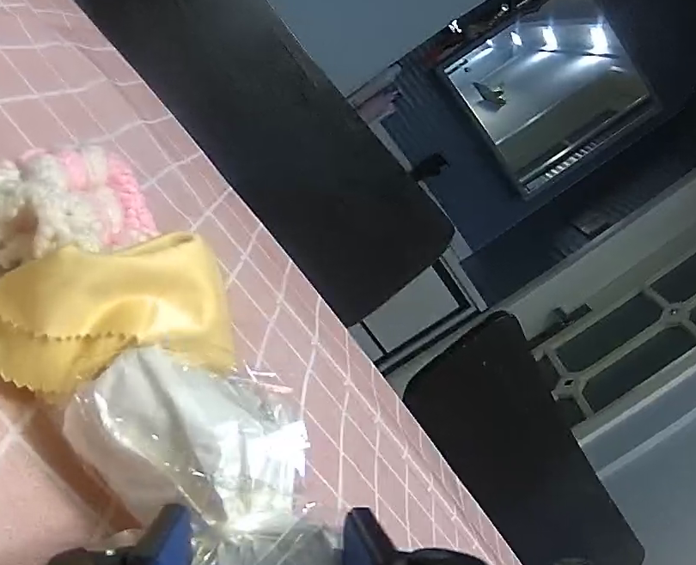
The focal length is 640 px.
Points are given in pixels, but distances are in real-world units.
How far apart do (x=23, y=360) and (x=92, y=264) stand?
0.112 feet

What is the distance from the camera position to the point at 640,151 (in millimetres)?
2298

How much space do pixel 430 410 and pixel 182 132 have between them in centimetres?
38.8

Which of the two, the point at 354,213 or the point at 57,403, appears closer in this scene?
the point at 57,403

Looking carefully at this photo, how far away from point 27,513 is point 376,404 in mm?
367

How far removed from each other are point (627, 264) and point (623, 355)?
416 millimetres

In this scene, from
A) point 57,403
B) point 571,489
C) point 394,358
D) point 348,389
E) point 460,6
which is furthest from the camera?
point 394,358

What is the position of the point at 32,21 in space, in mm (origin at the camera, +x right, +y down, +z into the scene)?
(-200, -180, 366)

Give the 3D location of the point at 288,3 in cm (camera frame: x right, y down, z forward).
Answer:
(-14.7, -78.5, 168.6)

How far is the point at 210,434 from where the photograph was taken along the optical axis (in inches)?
5.53

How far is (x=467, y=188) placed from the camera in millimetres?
2467

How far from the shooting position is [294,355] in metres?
0.400

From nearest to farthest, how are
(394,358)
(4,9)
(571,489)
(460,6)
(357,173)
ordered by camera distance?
1. (4,9)
2. (357,173)
3. (571,489)
4. (460,6)
5. (394,358)

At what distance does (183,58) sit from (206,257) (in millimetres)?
401

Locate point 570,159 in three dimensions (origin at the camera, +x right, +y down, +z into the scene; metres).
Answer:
(0.879, -0.501, 2.423)

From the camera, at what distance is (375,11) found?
169.9 centimetres

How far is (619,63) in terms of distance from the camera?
2.286 m

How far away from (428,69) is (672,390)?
5.004 feet

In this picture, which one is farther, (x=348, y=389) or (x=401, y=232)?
(x=401, y=232)

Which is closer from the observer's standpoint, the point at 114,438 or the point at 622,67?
the point at 114,438

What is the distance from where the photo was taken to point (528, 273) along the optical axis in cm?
207.4

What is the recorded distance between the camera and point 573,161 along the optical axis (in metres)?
2.424

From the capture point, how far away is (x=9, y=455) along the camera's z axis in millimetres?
153
